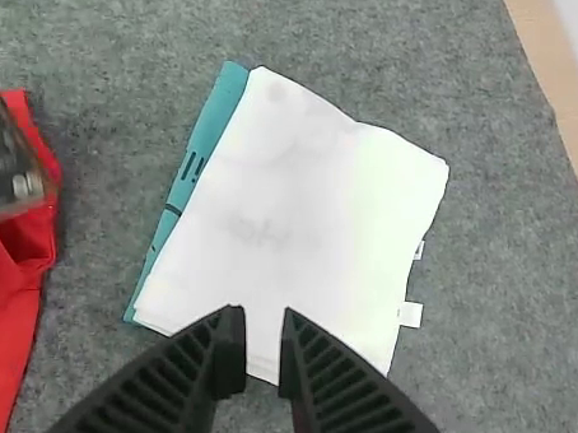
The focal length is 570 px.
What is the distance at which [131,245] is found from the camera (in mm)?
334

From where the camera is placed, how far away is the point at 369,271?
0.327 m

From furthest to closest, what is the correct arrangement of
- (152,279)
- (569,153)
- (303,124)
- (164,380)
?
(569,153)
(303,124)
(152,279)
(164,380)

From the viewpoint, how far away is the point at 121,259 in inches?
13.01

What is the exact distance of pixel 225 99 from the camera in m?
0.346

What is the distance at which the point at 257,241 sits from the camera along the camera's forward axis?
0.321 meters

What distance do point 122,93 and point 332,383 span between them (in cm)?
30.0

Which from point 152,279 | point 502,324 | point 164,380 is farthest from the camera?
point 502,324

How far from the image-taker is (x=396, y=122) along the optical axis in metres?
0.418

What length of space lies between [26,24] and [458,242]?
0.315 metres

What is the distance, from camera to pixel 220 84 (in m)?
0.351

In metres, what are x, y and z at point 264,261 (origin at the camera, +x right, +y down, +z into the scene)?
(-0.014, 0.025, 0.319)

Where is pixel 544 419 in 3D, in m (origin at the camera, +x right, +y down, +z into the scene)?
(0.169, 0.135, 0.380)

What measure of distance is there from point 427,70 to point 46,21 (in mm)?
268

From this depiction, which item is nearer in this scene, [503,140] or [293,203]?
[293,203]

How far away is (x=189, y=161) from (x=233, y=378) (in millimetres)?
231

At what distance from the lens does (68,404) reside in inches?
11.60

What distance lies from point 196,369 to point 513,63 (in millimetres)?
439

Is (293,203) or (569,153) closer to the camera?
(293,203)

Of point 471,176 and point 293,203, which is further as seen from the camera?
point 471,176

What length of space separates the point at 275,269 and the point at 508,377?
184 millimetres

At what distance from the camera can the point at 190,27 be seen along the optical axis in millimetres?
391

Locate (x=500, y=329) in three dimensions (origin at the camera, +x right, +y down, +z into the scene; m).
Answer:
(0.145, 0.077, 0.392)
